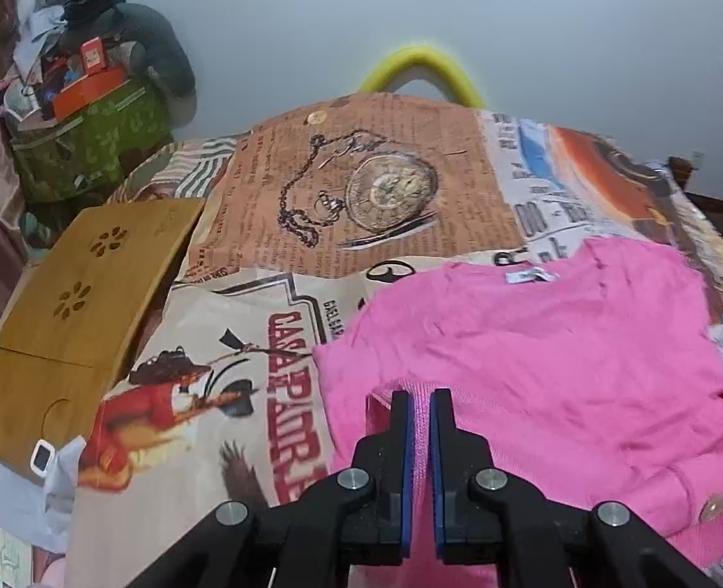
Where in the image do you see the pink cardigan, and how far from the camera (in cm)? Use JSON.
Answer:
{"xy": [548, 352], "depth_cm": 25.9}

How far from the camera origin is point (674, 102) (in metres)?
1.052

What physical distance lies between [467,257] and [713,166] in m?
1.764

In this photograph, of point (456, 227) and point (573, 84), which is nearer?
point (456, 227)

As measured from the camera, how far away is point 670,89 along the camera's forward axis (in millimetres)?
1020

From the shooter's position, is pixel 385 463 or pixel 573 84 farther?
pixel 573 84

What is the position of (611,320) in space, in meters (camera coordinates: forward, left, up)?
(0.278, -0.205, -0.021)

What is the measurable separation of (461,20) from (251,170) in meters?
0.982

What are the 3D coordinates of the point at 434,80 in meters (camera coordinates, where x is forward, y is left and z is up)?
(1.223, -0.231, 0.756)

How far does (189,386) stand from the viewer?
1.031 ft

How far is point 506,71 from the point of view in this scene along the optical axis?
1154 mm

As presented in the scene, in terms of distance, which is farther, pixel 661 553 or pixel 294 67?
pixel 294 67

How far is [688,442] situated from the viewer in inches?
7.66

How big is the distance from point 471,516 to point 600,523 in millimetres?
26

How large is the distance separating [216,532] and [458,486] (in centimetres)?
5.1

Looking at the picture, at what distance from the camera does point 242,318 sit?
41.4 cm

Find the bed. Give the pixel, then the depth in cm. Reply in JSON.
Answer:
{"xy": [268, 301], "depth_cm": 43.7}

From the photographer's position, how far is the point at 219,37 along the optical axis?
3.766 ft

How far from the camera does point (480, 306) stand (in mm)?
326

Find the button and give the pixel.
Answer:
(710, 508)
